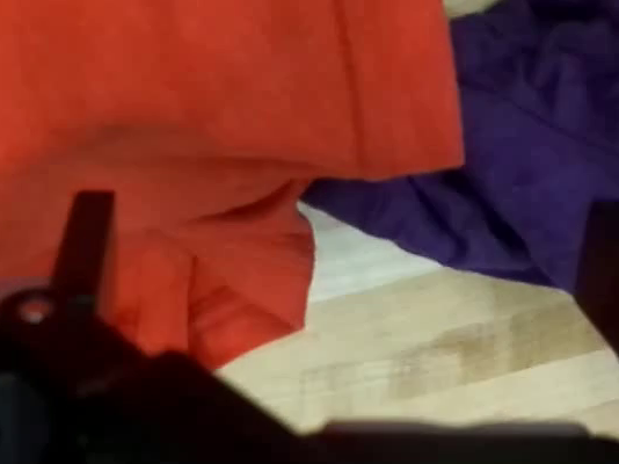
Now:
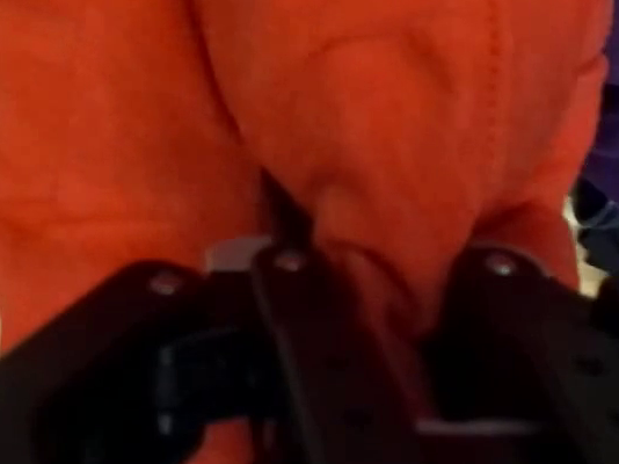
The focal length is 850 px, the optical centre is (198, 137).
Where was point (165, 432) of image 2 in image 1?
on the gripper
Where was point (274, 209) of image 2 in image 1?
moved
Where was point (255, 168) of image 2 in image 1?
moved
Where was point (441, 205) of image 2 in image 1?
moved
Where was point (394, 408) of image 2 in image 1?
on the gripper
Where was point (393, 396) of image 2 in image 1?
on the gripper
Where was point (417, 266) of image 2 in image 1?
moved
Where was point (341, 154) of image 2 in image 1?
moved
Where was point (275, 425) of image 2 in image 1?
on the gripper
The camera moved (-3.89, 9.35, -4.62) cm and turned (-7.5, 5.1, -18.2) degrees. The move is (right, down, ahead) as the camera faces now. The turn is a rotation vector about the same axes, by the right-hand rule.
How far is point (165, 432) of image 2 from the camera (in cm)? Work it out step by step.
In image 1: it moves with the camera, so can't triangulate
Estimated depth ≈ 11.9 cm
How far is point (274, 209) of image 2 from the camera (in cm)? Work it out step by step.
In image 1: it moved, so can't triangulate
Estimated depth ≈ 14.7 cm
